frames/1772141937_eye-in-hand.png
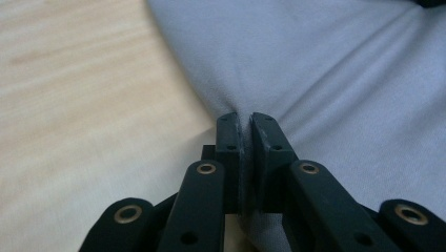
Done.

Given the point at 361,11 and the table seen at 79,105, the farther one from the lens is the point at 361,11.
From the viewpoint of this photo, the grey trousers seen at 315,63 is 13.5 centimeters away.
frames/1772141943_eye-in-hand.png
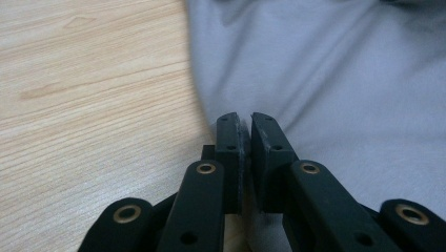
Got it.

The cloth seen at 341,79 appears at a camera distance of 12.5 centimeters.
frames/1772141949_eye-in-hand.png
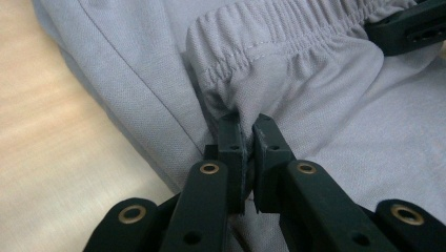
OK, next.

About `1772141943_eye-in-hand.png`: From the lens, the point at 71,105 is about 12.7 centimeters away.
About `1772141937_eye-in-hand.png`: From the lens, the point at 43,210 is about 10.0 centimeters away.
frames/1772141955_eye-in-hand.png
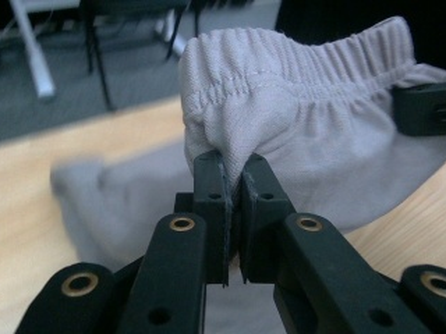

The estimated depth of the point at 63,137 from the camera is 32.9 centimeters.
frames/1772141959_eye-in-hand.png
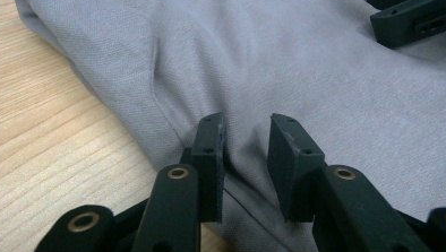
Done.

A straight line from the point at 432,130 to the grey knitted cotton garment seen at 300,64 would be 6.3 centimeters long.
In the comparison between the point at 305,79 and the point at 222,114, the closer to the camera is the point at 222,114.
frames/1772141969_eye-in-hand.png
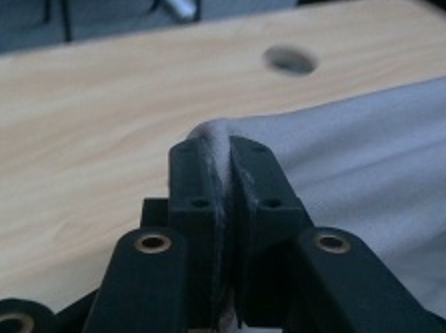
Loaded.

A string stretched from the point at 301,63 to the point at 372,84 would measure 6.7 centimeters.
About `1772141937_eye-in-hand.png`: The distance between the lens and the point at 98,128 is 12.1 centimeters.
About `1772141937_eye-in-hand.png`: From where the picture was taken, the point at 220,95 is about 11.4 centimeters away.
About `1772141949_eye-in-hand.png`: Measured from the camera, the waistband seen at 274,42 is 11.5 centimeters away.
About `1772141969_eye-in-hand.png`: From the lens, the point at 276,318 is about 8.4 centimeters away.
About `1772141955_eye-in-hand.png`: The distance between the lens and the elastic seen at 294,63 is 13.5 centimeters.
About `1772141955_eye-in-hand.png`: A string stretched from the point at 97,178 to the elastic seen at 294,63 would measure 22.7 centimeters.
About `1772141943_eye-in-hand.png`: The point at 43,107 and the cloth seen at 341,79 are 16.6 centimeters apart.
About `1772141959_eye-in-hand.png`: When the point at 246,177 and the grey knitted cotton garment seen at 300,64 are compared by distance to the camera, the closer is the point at 246,177.
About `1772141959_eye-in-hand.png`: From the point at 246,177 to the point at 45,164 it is 8.9 centimeters.
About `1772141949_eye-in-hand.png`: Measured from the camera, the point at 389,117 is 11.3 centimeters away.
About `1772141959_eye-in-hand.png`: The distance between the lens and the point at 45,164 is 10.9 centimeters.
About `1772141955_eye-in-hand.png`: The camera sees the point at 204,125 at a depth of 11.0 centimeters.
